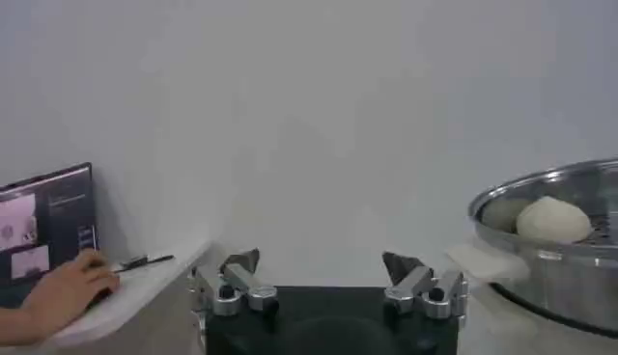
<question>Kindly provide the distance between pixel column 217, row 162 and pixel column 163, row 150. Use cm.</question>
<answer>13.4</answer>
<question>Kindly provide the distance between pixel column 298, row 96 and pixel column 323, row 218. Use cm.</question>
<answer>27.3</answer>
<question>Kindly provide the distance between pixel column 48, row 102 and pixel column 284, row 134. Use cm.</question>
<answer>58.2</answer>
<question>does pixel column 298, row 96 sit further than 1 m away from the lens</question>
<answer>No.</answer>
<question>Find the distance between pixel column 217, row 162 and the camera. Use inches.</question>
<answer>28.7</answer>
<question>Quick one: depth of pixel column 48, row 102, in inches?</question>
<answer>30.0</answer>
